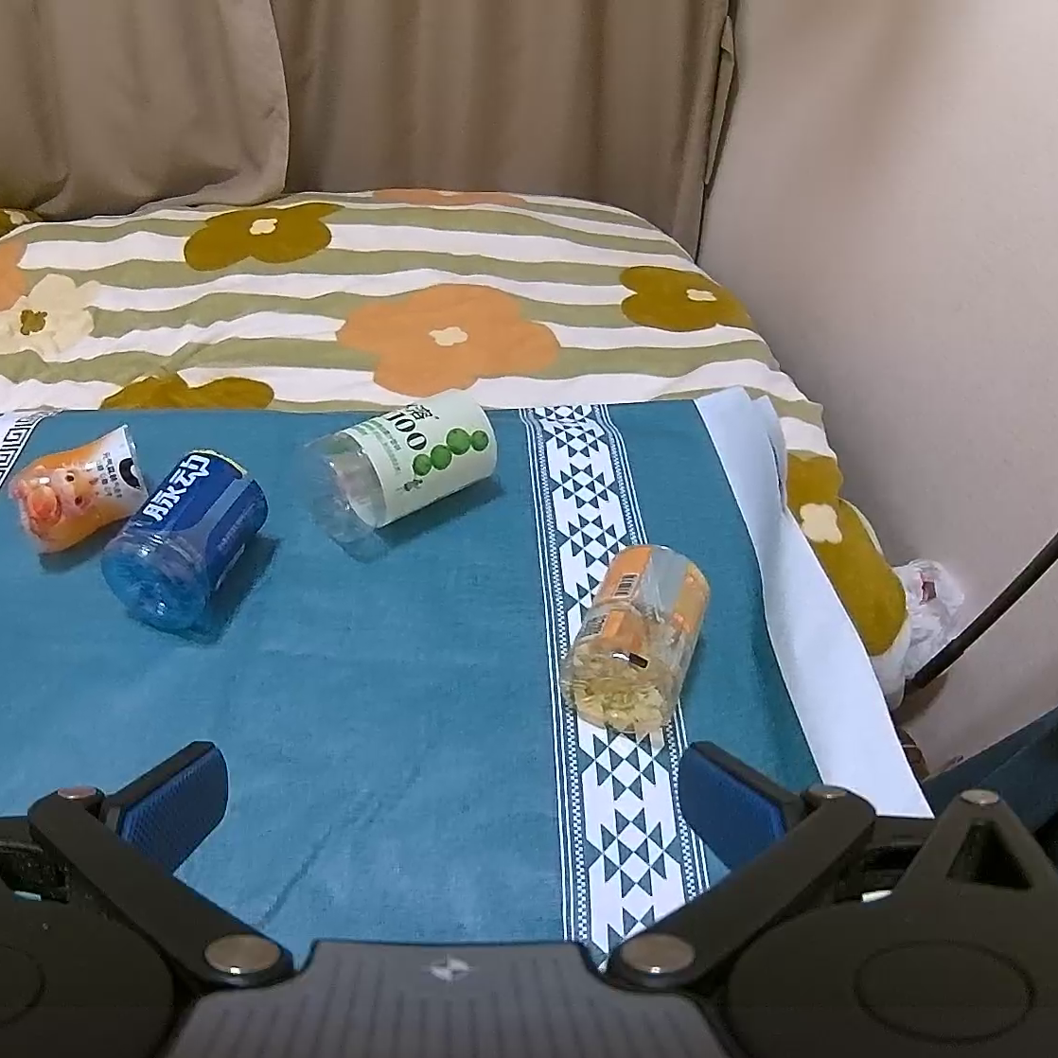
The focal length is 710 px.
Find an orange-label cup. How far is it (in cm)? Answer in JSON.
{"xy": [638, 640], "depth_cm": 31.4}
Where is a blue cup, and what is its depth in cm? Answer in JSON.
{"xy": [184, 540], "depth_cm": 34.6}
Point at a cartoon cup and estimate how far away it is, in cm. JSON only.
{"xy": [78, 488], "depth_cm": 38.0}
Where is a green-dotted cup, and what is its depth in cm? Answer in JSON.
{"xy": [404, 469], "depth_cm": 39.4}
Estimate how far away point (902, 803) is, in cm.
26.0
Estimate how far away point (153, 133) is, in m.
1.149
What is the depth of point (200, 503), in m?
0.359
